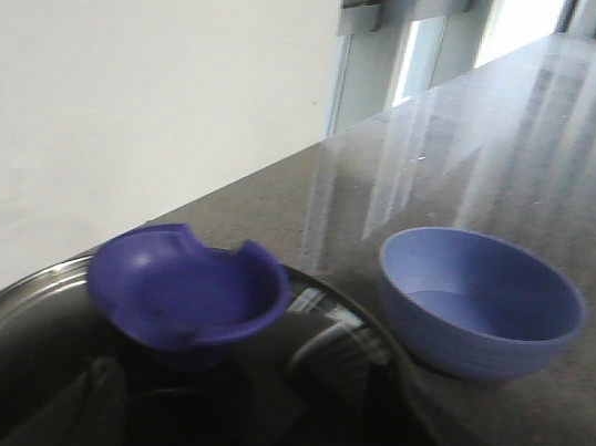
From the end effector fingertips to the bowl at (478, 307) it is 40.1 cm.
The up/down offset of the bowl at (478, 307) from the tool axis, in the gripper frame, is 14.2 cm down.
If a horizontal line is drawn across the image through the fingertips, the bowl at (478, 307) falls above it.
